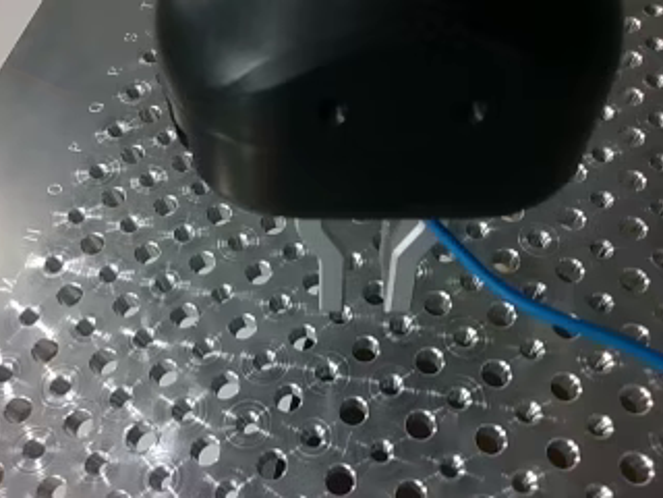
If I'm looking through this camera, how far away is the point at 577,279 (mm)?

Looks like 207 mm.

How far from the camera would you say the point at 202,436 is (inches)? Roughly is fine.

Roughly 7 in.

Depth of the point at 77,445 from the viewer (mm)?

185 mm from the camera.

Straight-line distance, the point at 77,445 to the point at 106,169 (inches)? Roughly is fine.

Best guess: 4 in.

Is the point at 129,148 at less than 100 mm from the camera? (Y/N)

N

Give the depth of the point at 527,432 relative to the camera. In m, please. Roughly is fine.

0.18 m from the camera.

